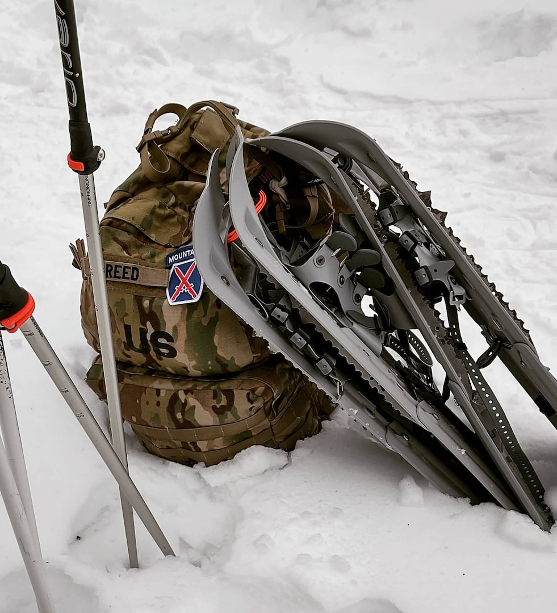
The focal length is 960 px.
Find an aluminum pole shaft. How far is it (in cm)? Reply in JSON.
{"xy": [105, 345], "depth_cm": 126.4}
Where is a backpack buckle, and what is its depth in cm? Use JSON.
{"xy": [157, 136], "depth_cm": 152.0}
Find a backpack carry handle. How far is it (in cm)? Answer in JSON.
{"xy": [161, 137], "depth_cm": 152.4}
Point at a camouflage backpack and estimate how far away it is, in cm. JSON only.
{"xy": [181, 316], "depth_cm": 142.6}
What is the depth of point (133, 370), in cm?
150.9
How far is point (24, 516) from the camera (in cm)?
112.4
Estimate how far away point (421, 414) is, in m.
1.32
